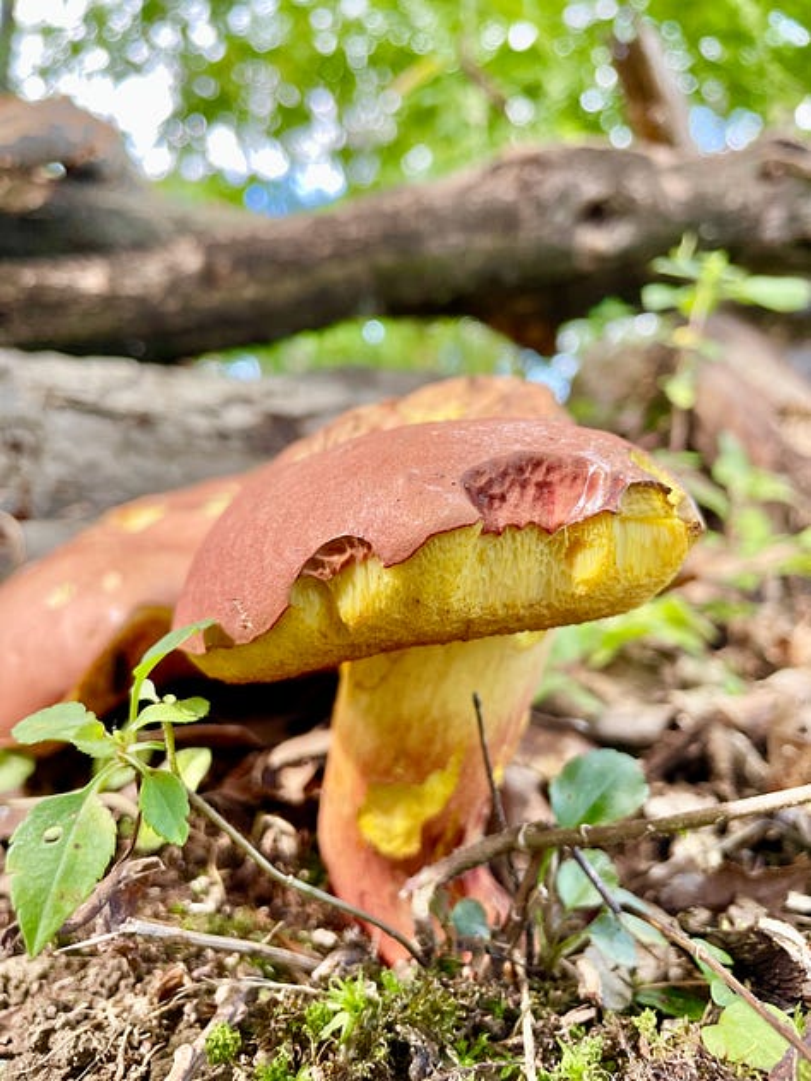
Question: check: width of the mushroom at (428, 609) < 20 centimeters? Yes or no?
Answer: yes

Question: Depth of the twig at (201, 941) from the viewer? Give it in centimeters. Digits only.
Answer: 19.8

